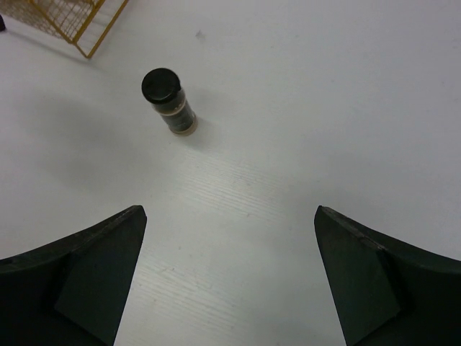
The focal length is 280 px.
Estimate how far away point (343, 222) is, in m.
0.113
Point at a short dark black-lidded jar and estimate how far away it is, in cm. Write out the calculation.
Location: (162, 90)
Opposite edges: (158, 112), (184, 92)
Apparent size = sqrt((184 - 158)**2 + (112 - 92)**2) = 33 px
True size ~ 3.4 cm
Distance = focal length * true size / apparent size = 280 * 3.4 / 33 = 28.8 cm
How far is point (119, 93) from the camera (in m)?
0.407
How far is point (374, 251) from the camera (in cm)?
8.6
